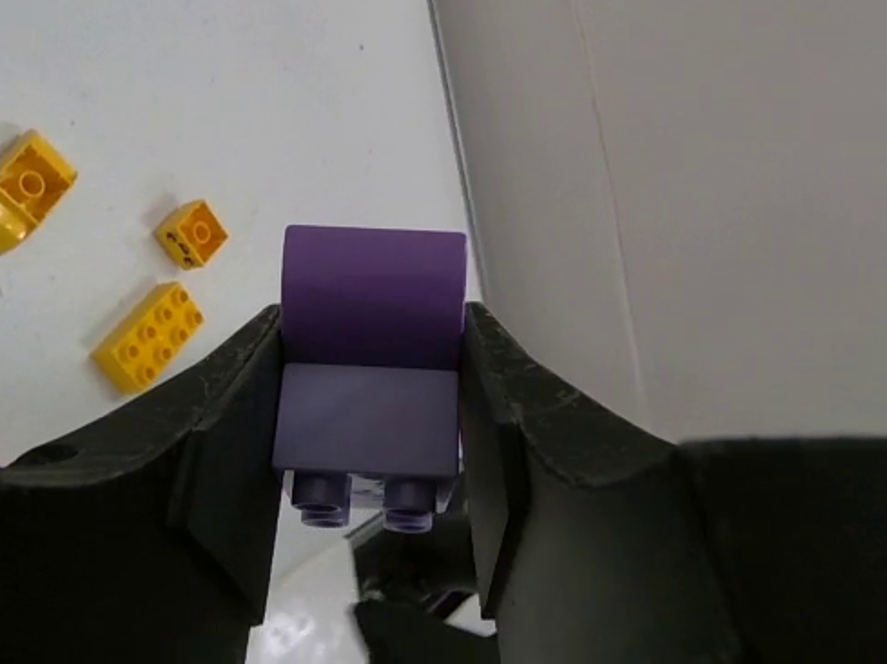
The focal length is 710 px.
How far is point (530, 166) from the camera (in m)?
0.867
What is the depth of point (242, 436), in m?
0.097
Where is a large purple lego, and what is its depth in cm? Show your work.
Position in the image: (370, 296)
Endpoints: (363, 504), (376, 229)
Size in the image = √((376 - 363)² + (504 - 229)²) = 275 px
True size ≈ 5.1 cm
Depth = focal length · true size / size in the image = 710 · 5.1 / 275 = 13.2 cm
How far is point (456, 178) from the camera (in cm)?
82.0
